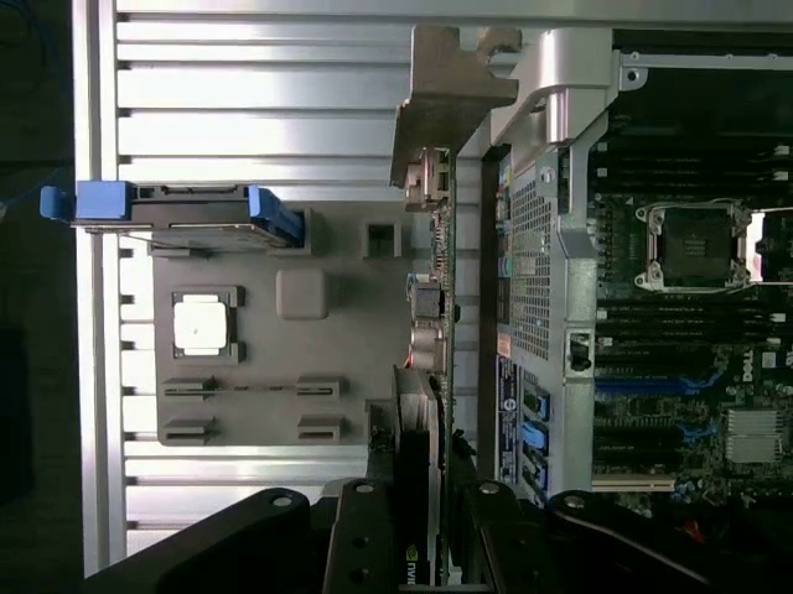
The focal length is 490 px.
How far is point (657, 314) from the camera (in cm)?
40.6
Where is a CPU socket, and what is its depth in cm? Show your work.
Position in the image: (695, 240)
Endpoints: (647, 246), (746, 246)
Apparent size = 746 − 647 = 99 px
True size ≈ 8.2 cm
Distance = focal length × true size ÷ apparent size = 490 × 8.2 ÷ 99 = 40.6 cm
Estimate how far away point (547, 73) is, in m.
0.254
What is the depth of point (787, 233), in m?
0.407
